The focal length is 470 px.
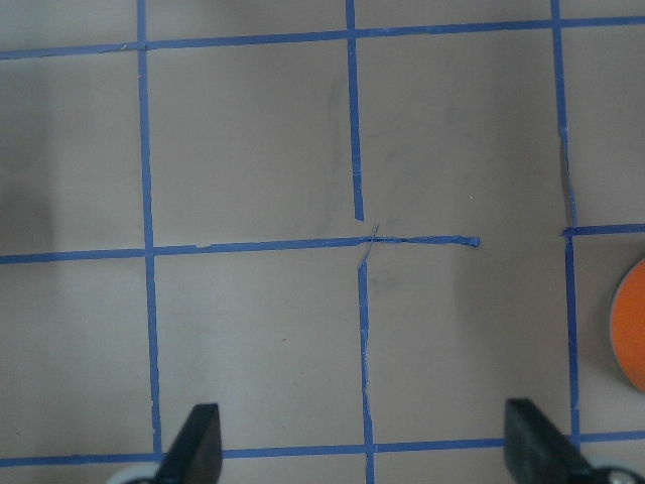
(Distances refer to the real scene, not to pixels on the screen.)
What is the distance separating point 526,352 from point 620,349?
9.8 centimetres

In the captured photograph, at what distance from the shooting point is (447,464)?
21.13 inches

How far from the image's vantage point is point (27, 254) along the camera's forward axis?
1.770 feet

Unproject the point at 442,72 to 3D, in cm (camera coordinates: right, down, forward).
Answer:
(13.6, -19.5, 53.3)

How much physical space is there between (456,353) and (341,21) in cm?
40.1

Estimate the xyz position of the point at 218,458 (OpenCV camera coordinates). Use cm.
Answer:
(-3.2, 6.6, 14.4)

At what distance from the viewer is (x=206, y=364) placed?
1.767 ft

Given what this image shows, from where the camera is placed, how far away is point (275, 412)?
1.766 feet

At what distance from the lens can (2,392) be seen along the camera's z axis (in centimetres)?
54.1

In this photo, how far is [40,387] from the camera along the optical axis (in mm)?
541

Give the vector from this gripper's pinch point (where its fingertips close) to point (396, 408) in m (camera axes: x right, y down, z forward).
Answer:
(0.071, 0.132, 0.376)

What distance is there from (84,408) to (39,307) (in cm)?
12.9

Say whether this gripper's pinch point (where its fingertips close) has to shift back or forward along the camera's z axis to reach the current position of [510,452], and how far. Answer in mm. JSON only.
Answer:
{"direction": "back", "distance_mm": 19}

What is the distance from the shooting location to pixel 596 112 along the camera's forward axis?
20.94 inches

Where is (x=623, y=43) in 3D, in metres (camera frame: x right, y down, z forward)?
(0.341, -0.228, 0.530)

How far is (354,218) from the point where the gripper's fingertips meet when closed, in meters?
0.386

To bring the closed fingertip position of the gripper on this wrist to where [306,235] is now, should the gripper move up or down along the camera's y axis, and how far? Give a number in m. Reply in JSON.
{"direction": "up", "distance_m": 0.067}

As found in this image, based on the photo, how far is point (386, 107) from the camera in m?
0.534

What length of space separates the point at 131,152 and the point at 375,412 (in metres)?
0.410

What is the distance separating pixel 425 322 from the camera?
536 mm

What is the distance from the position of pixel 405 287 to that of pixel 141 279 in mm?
303

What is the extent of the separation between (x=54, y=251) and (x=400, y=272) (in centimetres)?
39.9
